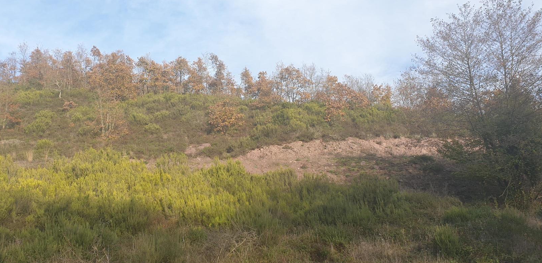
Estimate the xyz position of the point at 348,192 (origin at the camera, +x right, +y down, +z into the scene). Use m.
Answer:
(2.34, 1.88, 9.59)

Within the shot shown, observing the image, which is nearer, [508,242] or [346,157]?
[508,242]

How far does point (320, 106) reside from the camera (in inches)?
968

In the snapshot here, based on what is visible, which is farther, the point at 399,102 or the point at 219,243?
the point at 399,102

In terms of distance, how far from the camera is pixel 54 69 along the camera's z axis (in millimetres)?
36478

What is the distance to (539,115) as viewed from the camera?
385 inches

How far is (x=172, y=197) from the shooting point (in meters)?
8.69

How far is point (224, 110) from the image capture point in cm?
2047

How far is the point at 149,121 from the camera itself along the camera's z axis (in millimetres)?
21606

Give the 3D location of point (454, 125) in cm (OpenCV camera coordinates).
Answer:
(632, -18, 1111)

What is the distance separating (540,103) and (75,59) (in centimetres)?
4483

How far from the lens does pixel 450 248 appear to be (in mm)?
5684

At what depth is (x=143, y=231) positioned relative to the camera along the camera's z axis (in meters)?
6.56

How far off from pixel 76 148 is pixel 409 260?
1696 cm

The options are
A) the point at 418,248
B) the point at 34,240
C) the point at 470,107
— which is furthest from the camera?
the point at 470,107

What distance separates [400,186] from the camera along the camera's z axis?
466 inches

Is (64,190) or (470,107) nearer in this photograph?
(64,190)

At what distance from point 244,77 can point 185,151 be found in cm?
2097

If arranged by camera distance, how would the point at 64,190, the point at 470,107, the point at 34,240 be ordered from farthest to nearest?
the point at 470,107, the point at 64,190, the point at 34,240

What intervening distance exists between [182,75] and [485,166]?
3120 cm

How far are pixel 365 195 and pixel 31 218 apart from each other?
337 inches

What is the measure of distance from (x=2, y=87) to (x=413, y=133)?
32945 mm

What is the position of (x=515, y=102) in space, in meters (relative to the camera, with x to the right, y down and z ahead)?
(7.58, -0.90, 10.08)
